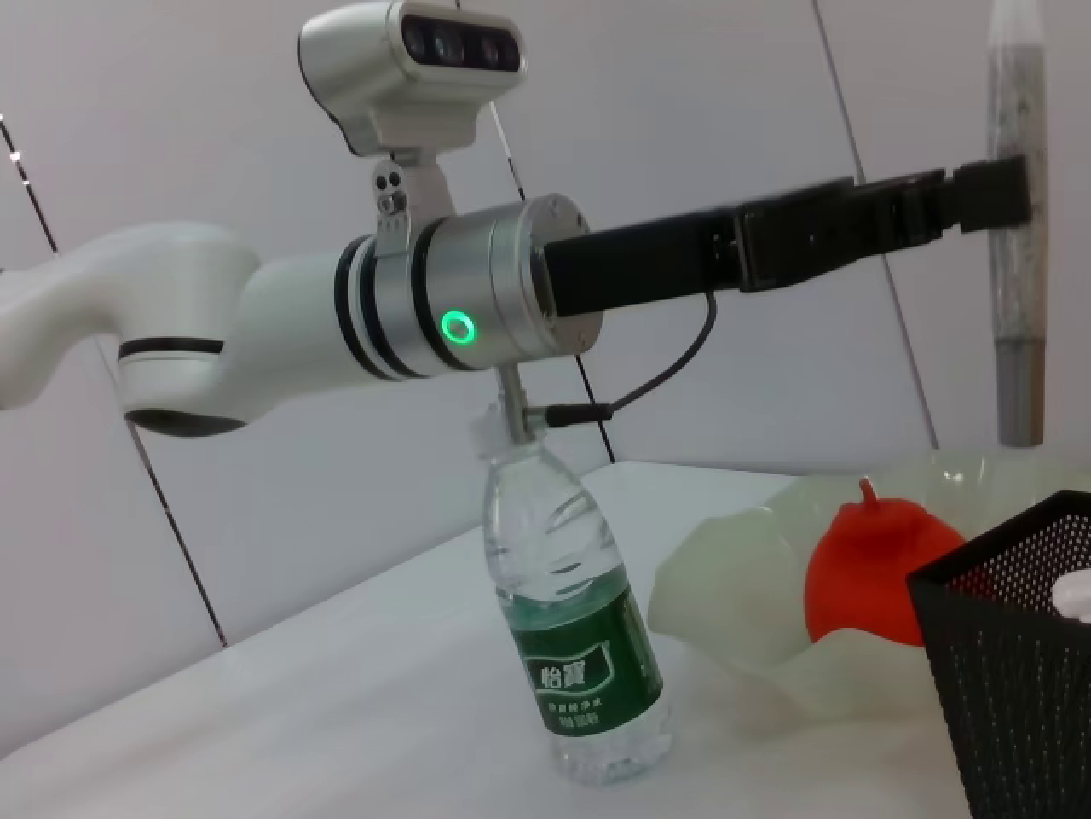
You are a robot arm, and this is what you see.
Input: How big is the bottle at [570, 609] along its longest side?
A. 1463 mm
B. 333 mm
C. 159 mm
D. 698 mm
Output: C
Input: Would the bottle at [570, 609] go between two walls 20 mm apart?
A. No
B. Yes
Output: A
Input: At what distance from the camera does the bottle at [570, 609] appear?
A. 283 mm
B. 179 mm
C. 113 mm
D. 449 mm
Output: D
